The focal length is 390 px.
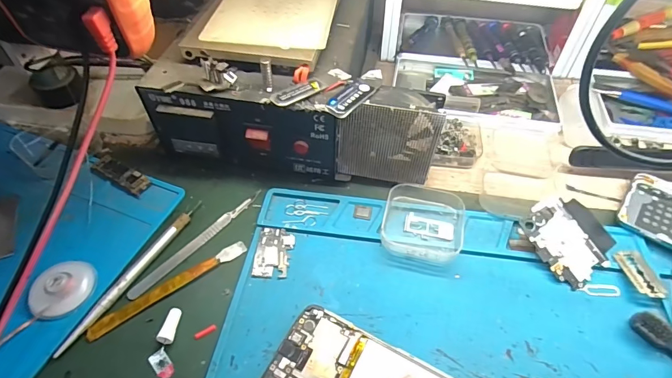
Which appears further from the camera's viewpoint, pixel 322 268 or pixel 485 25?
pixel 485 25

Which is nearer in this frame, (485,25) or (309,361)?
(309,361)

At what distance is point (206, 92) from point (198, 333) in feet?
0.58

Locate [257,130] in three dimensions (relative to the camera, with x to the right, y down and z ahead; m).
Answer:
(-0.064, -0.047, 0.318)

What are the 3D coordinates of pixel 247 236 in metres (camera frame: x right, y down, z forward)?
(-0.073, 0.039, 0.322)

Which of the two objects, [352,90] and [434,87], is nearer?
[352,90]

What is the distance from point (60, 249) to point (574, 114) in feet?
1.56

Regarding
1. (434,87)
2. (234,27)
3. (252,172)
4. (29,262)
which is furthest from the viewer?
(434,87)

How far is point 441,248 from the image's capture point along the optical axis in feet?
1.02

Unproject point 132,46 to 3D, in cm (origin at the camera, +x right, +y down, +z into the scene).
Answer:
(-12.5, -8.8, 24.1)

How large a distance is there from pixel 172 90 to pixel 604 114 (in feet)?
1.36

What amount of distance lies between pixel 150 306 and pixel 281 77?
20.1 cm

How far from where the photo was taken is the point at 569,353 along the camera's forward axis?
0.26m

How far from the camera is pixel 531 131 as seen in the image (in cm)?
39.5

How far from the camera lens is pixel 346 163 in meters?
0.35

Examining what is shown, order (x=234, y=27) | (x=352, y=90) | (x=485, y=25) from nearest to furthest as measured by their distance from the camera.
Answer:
(x=352, y=90) → (x=234, y=27) → (x=485, y=25)

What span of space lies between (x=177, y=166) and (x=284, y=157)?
0.11 m

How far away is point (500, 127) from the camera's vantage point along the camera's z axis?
1.297 feet

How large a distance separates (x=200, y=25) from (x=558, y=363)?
14.58 inches

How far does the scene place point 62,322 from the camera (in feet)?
0.90

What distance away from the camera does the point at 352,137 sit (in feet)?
1.07

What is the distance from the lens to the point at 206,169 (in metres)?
0.37

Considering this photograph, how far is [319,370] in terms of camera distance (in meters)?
0.25
